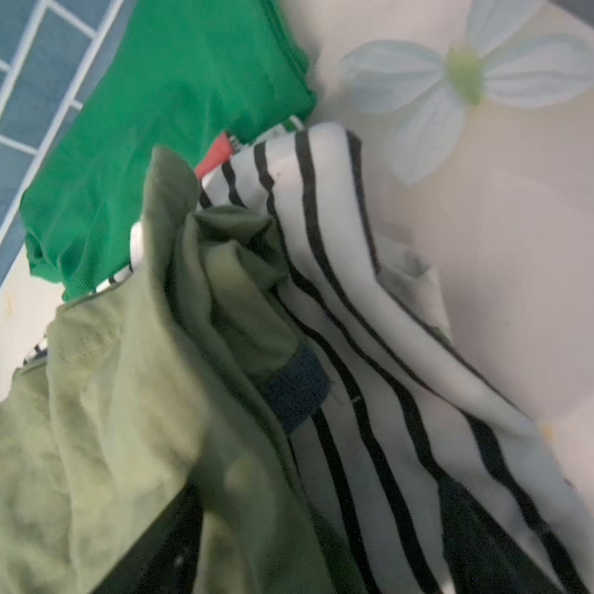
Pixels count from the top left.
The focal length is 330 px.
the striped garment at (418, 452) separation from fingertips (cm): 3.4
